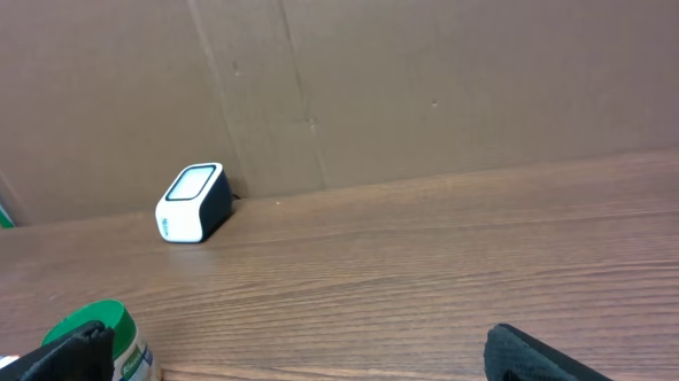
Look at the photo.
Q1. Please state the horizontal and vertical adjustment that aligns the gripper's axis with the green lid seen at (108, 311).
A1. It's 17.0 centimeters to the left and 14.1 centimeters down.

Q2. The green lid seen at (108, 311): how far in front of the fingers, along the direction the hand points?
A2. Something like 17.4 centimeters.

